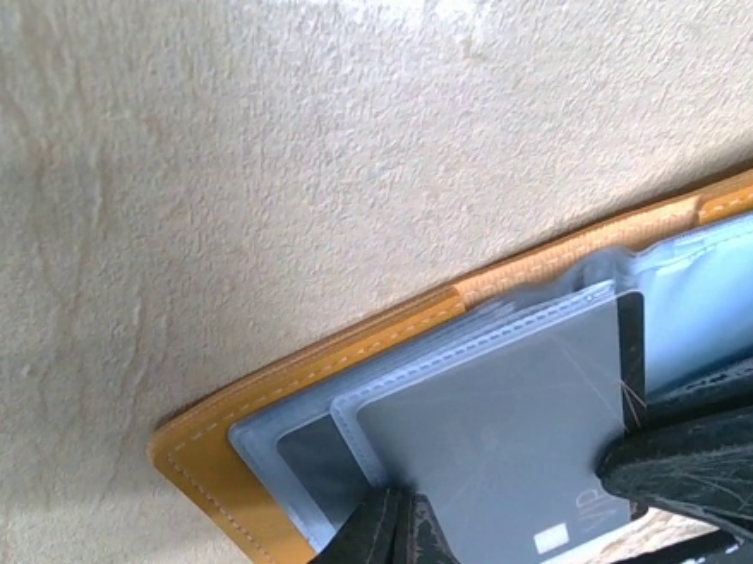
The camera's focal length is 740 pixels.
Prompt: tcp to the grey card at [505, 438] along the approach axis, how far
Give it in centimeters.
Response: approximately 0.9 centimeters

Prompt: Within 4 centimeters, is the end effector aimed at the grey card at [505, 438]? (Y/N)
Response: Y

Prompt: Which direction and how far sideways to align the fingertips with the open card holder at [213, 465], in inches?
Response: left: 1.2 inches

